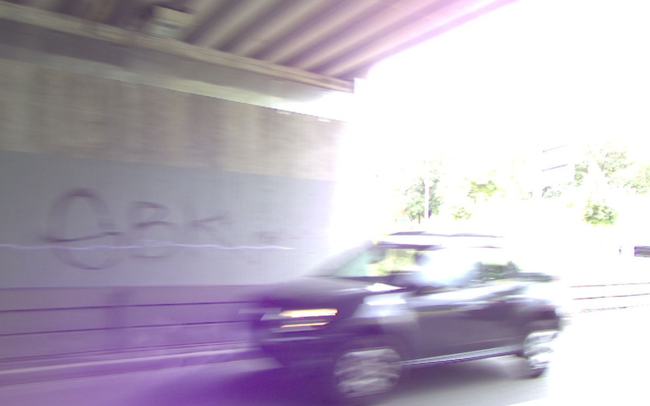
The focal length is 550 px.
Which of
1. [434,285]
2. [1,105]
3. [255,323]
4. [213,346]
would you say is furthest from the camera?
[1,105]

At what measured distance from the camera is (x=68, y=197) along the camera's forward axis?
8453mm

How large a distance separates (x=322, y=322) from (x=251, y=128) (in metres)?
5.58

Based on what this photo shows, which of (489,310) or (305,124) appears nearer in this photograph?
(489,310)

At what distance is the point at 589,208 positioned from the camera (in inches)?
2175

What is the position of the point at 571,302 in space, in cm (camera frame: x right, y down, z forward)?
(307, 120, 699)

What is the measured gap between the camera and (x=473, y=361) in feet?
23.3

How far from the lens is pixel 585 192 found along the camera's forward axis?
5508cm

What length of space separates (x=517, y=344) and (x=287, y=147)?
19.2 ft

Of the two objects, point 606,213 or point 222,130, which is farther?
point 606,213

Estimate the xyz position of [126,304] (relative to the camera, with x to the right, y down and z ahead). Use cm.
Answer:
(-242, 118, 655)

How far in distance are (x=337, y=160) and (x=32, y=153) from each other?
571cm

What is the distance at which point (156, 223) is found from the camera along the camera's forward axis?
9.23 metres

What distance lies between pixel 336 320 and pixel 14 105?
5.96 meters

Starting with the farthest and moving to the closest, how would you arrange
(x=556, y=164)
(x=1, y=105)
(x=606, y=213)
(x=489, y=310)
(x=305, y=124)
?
(x=606, y=213), (x=556, y=164), (x=305, y=124), (x=1, y=105), (x=489, y=310)

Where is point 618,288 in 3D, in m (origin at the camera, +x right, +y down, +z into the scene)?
(6.69, 1.90, 12.87)

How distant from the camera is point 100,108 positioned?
8788 millimetres

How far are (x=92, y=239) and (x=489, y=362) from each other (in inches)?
243

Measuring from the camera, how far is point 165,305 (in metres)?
6.81

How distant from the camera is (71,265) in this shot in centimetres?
840

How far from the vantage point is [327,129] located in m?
11.4

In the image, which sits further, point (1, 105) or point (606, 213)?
point (606, 213)

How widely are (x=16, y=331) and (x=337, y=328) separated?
11.6 feet
